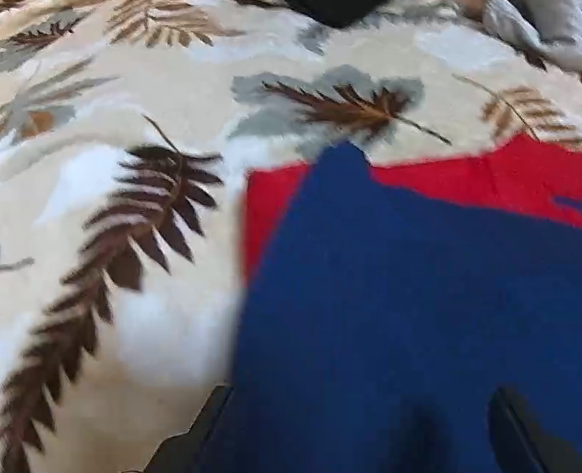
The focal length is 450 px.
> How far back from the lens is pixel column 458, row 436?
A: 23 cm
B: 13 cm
B
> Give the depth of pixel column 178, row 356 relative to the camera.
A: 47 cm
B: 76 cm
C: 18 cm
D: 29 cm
C
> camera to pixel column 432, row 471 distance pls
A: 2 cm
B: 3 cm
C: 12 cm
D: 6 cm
C
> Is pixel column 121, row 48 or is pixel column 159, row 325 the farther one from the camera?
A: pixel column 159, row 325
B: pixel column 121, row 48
B
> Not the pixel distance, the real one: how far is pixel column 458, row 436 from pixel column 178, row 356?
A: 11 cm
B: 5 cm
A
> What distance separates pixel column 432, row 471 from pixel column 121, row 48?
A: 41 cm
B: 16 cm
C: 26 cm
A
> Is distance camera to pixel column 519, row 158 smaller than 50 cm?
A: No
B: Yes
B
